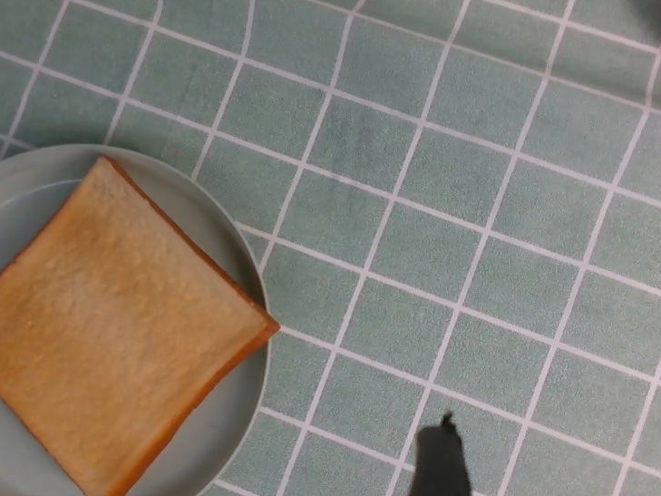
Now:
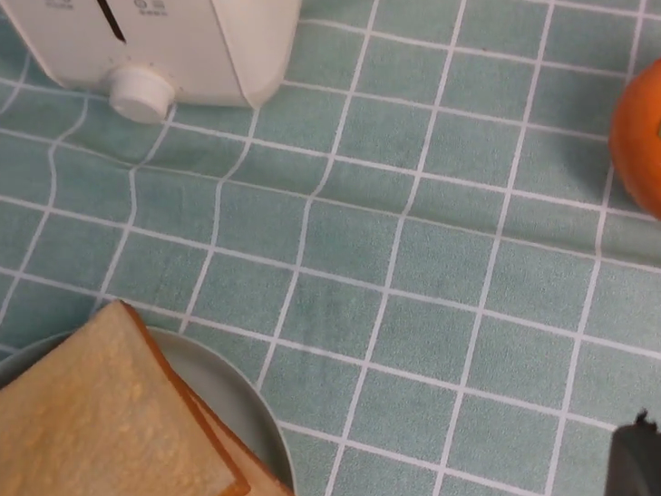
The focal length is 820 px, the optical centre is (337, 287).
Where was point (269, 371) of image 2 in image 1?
[295, 195]
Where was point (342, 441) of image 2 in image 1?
[363, 272]
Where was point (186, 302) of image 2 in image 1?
[213, 115]
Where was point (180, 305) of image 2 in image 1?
[207, 117]
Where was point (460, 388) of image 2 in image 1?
[485, 231]
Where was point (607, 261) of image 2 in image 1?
[656, 113]
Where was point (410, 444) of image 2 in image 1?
[430, 281]
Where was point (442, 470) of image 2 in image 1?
[458, 308]
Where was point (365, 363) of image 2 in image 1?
[393, 196]
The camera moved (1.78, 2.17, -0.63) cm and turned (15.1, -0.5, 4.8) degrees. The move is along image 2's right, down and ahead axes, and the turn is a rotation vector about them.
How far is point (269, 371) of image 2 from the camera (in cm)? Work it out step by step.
Same point in image 1: (295, 195)
Lens distortion: small
Corrected for the turn = (295, 195) rotated by (-15.1, 0.5, -4.8) degrees = (304, 416)
Disparity in y = 416 − 371 = 45 px
Pixels from centre = 416 − 287 = 129 px
Depth = (focal length × move down − pixels from centre × move ahead) / disparity = (820 × 2.17 − 129 × (-0.63)) / 45 = (1779.4 − (-81.27)) / 45 = 1860.67 / 45 = 41.3 cm
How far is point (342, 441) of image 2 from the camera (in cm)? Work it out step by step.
Same point in image 1: (363, 272)
Lens distortion: small
Corrected for the turn = (363, 272) rotated by (-15.1, 0.5, -4.8) degrees = (379, 489)
Disparity in y = 489 − 441 = 48 px
Pixels from centre = 489 − 287 = 202 px
Depth = (focal length × move down − pixels from centre × move ahead) / disparity = (820 × 2.17 − 202 × (-0.63)) / 48 = (1779.4 − (-127.26)) / 48 = 1906.66 / 48 = 39.7 cm
